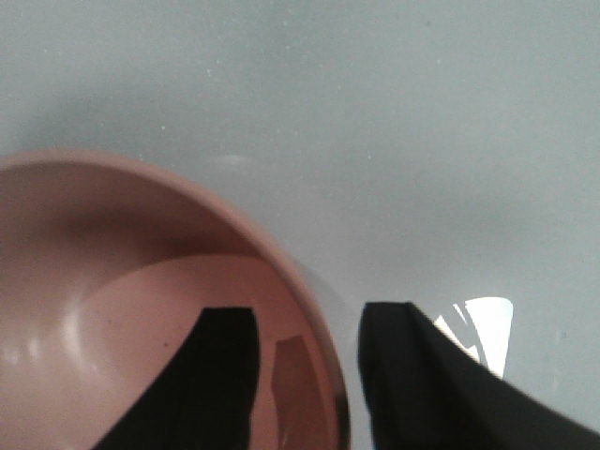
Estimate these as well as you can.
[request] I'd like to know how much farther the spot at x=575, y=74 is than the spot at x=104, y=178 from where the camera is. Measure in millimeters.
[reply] approx. 20 millimetres
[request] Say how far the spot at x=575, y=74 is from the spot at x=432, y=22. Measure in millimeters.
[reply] approx. 49 millimetres
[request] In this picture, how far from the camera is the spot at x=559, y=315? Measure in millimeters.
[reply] approx. 159 millimetres
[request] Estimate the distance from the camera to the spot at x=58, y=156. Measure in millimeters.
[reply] approx. 179 millimetres
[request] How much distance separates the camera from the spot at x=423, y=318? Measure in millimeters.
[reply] approx. 101 millimetres
